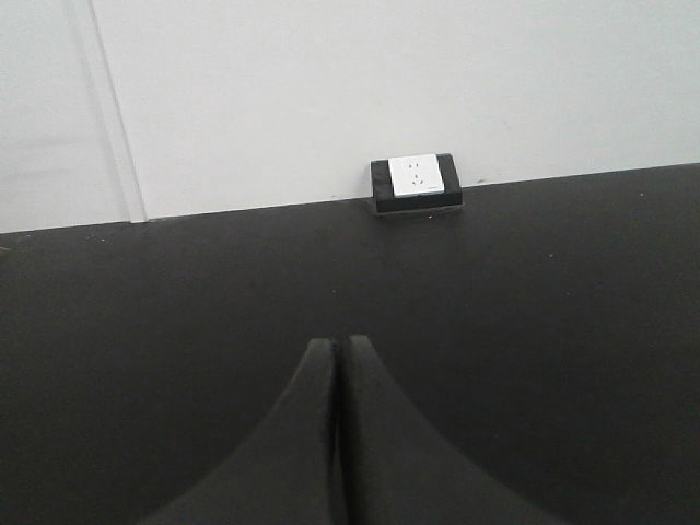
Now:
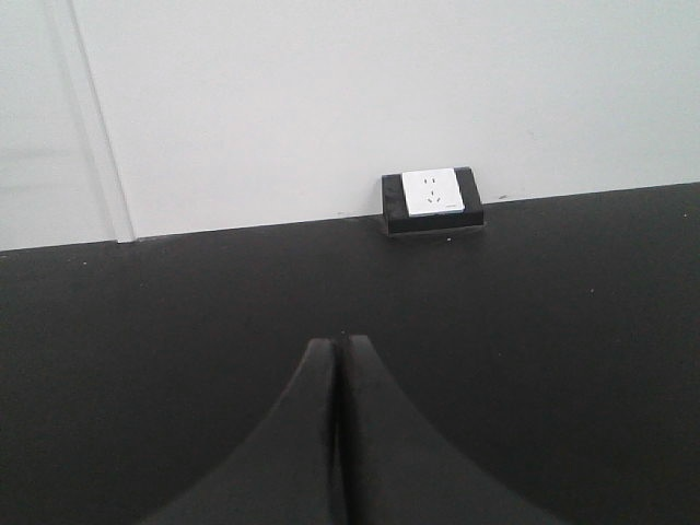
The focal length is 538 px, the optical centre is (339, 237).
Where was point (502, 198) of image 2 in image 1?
[479, 182]
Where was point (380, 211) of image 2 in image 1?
[370, 194]
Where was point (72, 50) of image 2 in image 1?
[92, 48]
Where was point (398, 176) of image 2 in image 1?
[385, 162]
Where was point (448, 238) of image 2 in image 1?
[430, 216]
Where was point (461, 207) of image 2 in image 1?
[441, 188]
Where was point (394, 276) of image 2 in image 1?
[380, 247]
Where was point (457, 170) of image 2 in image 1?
[439, 156]
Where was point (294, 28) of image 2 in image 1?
[291, 28]
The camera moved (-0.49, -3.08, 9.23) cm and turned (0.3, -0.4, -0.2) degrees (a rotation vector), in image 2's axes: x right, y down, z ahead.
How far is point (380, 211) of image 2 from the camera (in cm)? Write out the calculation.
Same point in image 1: (370, 194)
Lens distortion: small
Corrected for the turn = (370, 194) rotated by (-0.3, 0.4, 0.2) degrees = (374, 197)
Shift in y = 197 − 211 = -14 px
Pixels from centre = 197 − 237 = -40 px
Depth = (focal length × move down − pixels from centre × move ahead) / shift = (538 × (-3.08) − (-40) × 9.23) / (-14) = (-1657.04 − (-369.2)) / (-14) = -1287.84 / (-14) = 92.0 cm
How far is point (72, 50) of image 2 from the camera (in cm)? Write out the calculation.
Same point in image 1: (92, 48)
Lens distortion: small
Corrected for the turn = (92, 48) rotated by (-0.3, 0.4, 0.2) degrees = (98, 51)
Shift in x = 98 − 72 = 26 px
Pixels from centre = 98 − 339 = -241 px
Depth = (focal length × move right − pixels from centre × move ahead) / shift = (538 × (-0.49) − (-241) × 9.23) / 26 = (-263.62 − (-2224.43)) / 26 = 1960.81 / 26 = 75.4 cm
